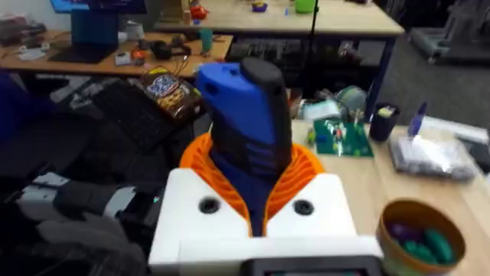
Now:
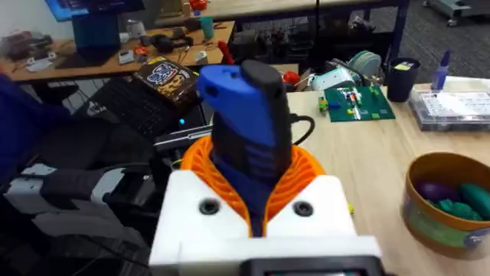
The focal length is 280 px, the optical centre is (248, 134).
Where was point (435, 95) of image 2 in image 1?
[410, 139]
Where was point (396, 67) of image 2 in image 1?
[379, 111]
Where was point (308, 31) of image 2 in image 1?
[300, 52]
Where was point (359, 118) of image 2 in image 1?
[342, 153]
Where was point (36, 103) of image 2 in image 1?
[23, 93]
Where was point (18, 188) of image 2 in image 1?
[31, 196]
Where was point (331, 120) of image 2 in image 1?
[318, 152]
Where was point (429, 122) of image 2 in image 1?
[403, 167]
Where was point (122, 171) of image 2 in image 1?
[133, 190]
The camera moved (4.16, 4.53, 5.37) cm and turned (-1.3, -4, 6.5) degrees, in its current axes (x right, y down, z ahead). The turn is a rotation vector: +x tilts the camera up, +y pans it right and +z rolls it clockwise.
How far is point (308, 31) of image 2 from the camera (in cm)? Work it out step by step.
In image 1: (300, 52)
Lens distortion: small
Corrected for the turn = (300, 52) rotated by (1.3, 4, -6.5) degrees = (311, 37)
Shift in y = 37 - 31 = 6 px, too small to triangulate
Depth: about 292.2 cm
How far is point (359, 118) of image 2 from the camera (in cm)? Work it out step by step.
In image 1: (342, 153)
Lens distortion: small
Corrected for the turn = (342, 153) rotated by (1.3, 4, -6.5) degrees = (365, 135)
Shift in y = 135 - 118 = 17 px
Pixels from centre = 135 - 134 = 1 px
Depth = (focal length * move down - pixels from centre * move ahead) / shift = (280 * 4.53 - 1 * 5.37) / 17 = (1268.4 - 5.37) / 17 = 1263.03 / 17 = 74.3 cm
